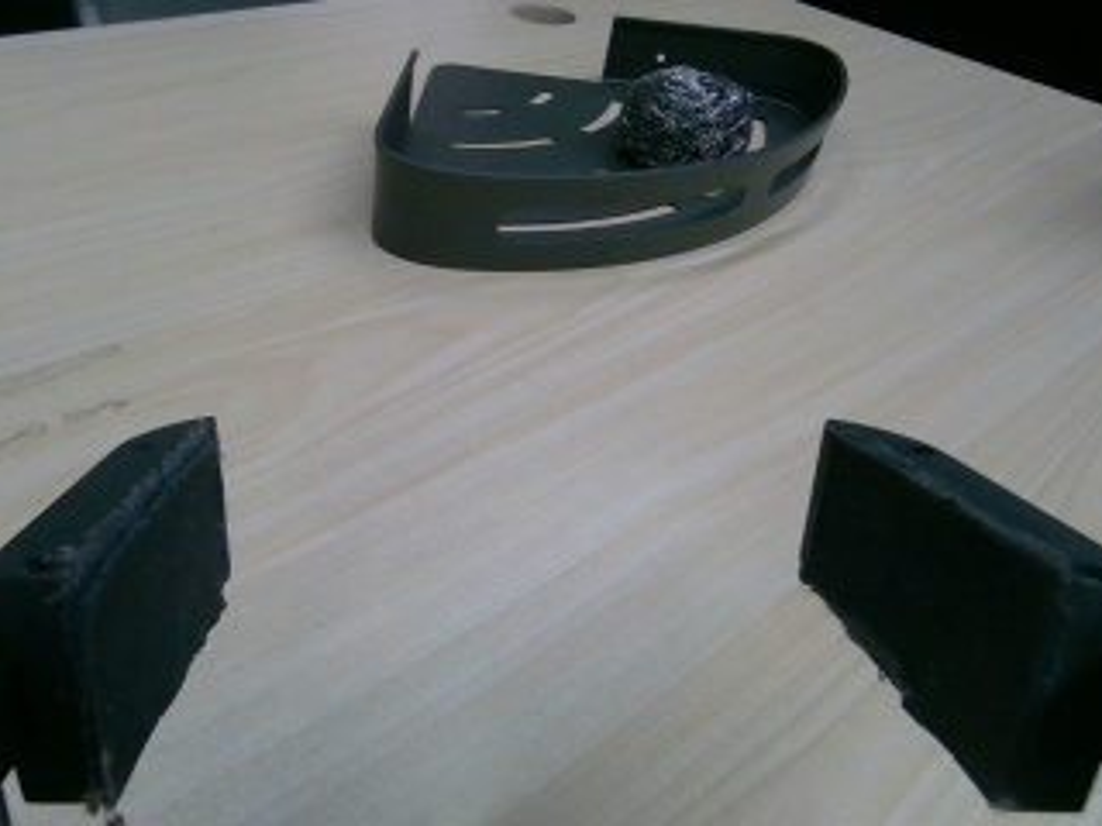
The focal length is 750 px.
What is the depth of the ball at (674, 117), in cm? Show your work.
Physical size ~ 6.5 cm
Endpoints: (621, 117), (759, 117)
Apparent size = 759 - 621 = 138 px
Depth = focal length * physical size / apparent size = 750 * 6.5 / 138 = 35.3 cm
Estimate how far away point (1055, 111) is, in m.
0.475
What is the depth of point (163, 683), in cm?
8.1
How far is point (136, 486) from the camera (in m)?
0.078
